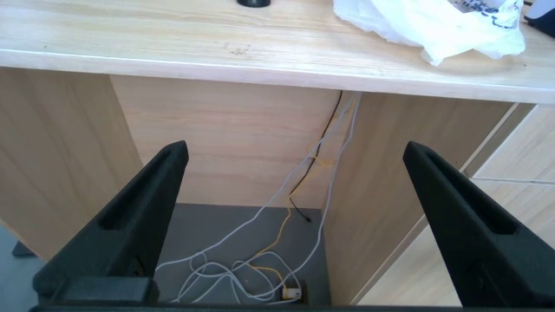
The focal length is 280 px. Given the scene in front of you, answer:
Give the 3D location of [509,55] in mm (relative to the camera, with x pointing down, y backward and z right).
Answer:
(-132, -350, 287)

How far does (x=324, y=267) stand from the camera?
112.3 cm

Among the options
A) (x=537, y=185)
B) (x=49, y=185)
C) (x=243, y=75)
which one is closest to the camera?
(x=243, y=75)

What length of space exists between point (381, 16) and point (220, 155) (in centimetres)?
79.8

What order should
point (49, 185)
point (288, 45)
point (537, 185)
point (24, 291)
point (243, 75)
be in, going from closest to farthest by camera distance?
point (243, 75) < point (288, 45) < point (537, 185) < point (49, 185) < point (24, 291)

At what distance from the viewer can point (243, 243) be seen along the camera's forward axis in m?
1.166

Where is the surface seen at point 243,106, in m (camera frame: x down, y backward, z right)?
(-0.175, -0.892, -0.100)

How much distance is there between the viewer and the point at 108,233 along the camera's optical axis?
8.0cm

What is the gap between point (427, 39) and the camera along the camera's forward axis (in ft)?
0.980

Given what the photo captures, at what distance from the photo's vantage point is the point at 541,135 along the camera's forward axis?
0.344 meters

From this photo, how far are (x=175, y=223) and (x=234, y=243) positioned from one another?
0.269 meters

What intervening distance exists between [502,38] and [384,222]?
1.412 ft

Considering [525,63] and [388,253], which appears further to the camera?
[388,253]

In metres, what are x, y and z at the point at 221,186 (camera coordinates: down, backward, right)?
(0.098, -1.180, -0.220)

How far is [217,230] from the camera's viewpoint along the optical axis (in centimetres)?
119.6

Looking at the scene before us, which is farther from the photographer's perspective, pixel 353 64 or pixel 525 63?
pixel 525 63

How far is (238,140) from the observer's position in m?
0.996

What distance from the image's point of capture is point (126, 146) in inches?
37.38

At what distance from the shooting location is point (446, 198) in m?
0.102

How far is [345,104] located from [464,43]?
1.879 ft

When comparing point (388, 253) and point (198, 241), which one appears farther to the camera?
point (198, 241)

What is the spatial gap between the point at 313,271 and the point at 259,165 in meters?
0.456

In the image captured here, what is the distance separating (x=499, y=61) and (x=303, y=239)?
3.171 feet
